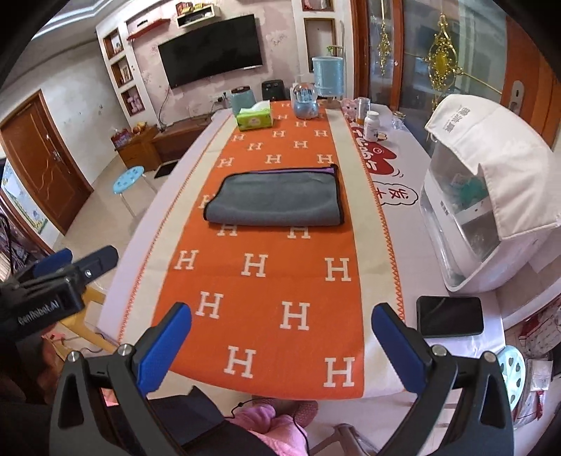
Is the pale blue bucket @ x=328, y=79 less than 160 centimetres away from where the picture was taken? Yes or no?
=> yes
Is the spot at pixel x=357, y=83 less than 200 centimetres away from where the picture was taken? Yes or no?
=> yes
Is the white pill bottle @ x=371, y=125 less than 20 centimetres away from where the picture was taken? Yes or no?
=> no
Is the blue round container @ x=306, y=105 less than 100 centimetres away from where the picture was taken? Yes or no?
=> yes
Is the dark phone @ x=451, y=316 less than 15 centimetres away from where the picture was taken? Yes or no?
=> no
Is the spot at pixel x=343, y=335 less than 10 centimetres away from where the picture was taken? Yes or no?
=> no
